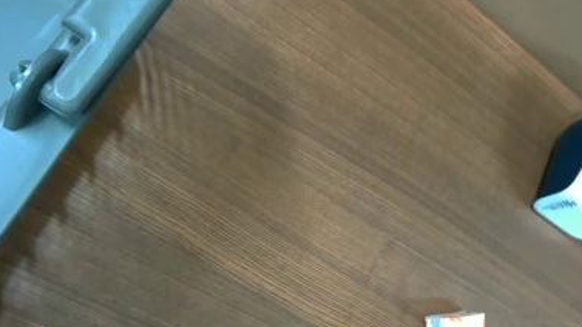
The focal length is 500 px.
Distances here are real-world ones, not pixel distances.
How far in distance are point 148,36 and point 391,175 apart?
24.5cm

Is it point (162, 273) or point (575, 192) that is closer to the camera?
point (162, 273)

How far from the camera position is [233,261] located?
406 mm

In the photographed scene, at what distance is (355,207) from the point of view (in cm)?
45.1

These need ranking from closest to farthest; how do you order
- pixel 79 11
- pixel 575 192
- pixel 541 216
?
pixel 79 11 → pixel 575 192 → pixel 541 216

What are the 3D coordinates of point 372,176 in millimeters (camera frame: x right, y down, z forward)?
(76, 12, 463)

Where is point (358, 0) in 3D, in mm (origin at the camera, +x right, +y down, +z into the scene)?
(67, -159, 492)

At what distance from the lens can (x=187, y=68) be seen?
422 millimetres

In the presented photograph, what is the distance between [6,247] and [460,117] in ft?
1.366

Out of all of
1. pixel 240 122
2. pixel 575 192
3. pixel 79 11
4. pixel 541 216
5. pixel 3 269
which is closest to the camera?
pixel 79 11

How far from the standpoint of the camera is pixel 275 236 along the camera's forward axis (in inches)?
16.60

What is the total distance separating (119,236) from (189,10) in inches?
7.73

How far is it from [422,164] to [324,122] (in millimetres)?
107

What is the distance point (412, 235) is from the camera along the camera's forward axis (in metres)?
0.466

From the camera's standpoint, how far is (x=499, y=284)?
48.9 cm

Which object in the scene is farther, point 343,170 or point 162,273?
point 343,170

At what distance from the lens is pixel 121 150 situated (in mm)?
393

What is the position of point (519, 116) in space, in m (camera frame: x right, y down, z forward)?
(0.249, -0.051, 0.536)

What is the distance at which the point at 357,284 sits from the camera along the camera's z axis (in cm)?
43.8

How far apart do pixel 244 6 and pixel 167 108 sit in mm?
118

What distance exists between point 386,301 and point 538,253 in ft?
0.621

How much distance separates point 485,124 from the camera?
0.518 meters

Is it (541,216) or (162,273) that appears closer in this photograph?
(162,273)
